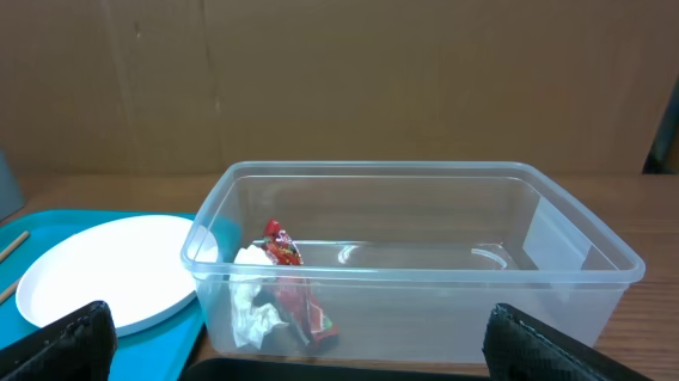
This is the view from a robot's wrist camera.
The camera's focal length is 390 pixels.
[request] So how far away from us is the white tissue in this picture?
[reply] That's 28.9 cm.
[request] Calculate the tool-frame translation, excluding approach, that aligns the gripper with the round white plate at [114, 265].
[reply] It's 19.7 cm to the left and 18.1 cm down.
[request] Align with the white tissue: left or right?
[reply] For the white tissue, it's left.
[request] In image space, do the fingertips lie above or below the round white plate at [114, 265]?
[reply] In the picture, the fingertips are below the round white plate at [114, 265].
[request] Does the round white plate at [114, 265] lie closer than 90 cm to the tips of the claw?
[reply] Yes.
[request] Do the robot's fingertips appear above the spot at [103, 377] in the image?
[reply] Yes.
